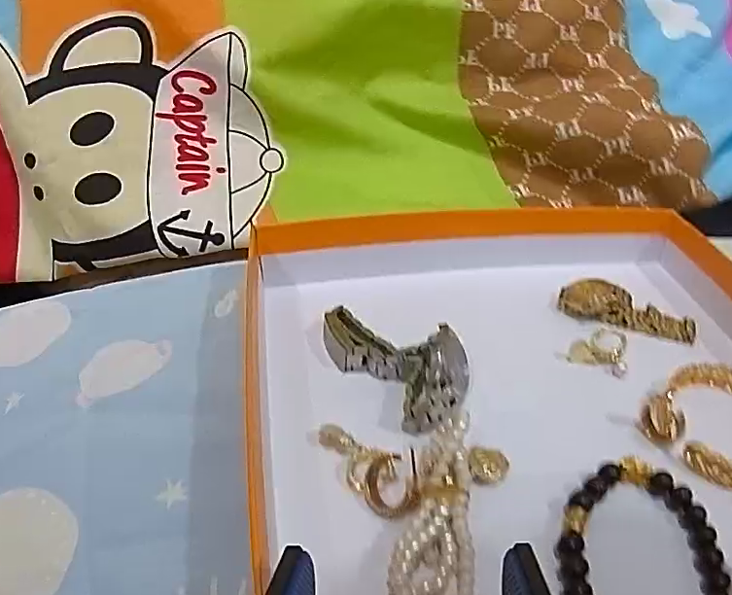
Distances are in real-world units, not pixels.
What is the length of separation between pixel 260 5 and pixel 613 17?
0.253 metres

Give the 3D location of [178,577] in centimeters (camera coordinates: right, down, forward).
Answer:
(-5.2, 7.3, 14.3)

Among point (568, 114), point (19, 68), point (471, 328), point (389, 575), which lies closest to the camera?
point (389, 575)

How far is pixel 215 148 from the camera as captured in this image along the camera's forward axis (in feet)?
1.139

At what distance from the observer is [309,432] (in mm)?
189

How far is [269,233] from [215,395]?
8.0 centimetres

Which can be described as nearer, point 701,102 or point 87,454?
point 87,454

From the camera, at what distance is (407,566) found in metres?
0.139

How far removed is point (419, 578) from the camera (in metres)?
0.137

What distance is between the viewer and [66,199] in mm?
302

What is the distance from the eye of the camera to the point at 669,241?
0.275m

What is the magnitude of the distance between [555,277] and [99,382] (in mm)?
202

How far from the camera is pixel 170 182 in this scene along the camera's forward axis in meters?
0.328

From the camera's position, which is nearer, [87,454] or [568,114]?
[87,454]

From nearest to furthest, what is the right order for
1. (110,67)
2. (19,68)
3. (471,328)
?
(471,328) → (19,68) → (110,67)

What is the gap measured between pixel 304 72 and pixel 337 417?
0.241m

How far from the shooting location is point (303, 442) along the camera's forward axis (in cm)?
18.5

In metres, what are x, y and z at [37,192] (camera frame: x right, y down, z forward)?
(-0.186, -0.067, 0.303)

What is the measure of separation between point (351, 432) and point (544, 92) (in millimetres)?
284

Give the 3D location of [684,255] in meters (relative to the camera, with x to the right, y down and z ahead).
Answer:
(0.154, -0.026, 0.265)

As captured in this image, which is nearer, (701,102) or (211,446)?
(211,446)

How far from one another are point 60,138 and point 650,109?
363mm

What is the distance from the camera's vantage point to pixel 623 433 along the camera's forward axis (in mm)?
186
